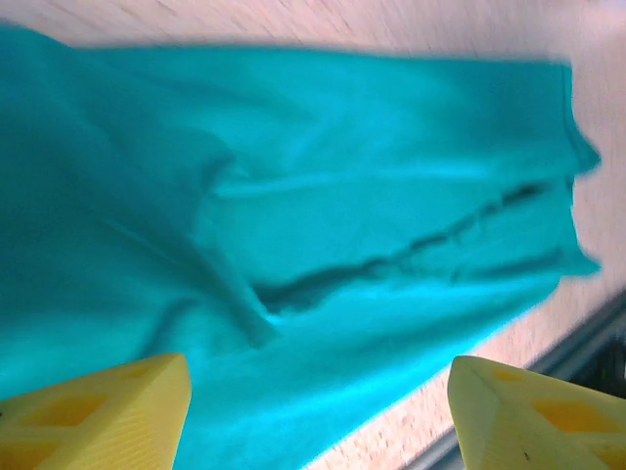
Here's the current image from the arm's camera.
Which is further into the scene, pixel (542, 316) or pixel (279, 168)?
Pixel (542, 316).

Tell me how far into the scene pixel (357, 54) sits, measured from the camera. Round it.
24 centimeters.

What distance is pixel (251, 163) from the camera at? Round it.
19 centimeters.

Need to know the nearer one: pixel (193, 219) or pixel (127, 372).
Pixel (127, 372).

